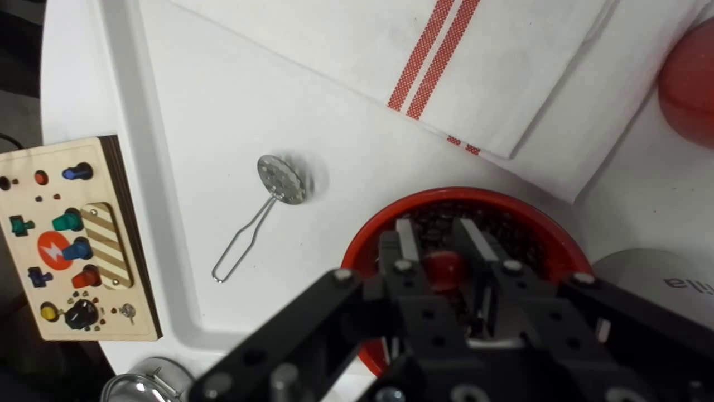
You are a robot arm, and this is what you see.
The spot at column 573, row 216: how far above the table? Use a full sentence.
The spot at column 573, row 216 is 0.0 inches above the table.
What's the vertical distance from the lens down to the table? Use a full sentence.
The lens's height over the table is 11.8 inches.
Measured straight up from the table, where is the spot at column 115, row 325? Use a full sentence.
The spot at column 115, row 325 is 1.1 inches above the table.
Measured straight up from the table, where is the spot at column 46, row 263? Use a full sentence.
Relative to the table, the height of the spot at column 46, row 263 is 1.2 inches.
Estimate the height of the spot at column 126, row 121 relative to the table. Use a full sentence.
Measured up from the table, the spot at column 126, row 121 is at 0.8 inches.
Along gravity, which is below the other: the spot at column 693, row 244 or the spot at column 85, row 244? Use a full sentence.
The one that's lower is the spot at column 693, row 244.
